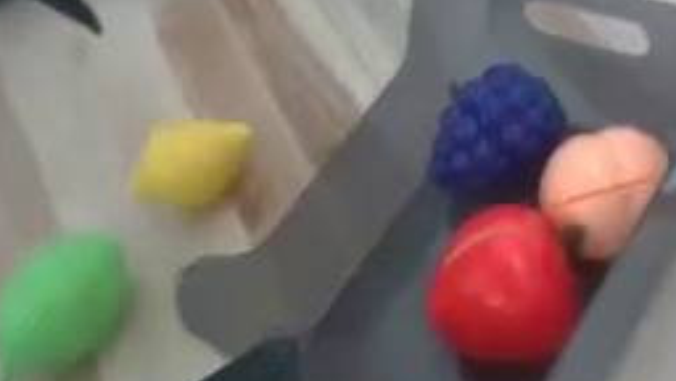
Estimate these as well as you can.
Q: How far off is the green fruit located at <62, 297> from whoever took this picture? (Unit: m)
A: 0.364
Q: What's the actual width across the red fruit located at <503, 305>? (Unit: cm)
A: 5.4
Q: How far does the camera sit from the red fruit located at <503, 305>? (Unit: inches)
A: 12.0
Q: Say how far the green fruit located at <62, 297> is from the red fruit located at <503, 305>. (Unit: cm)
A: 19.3
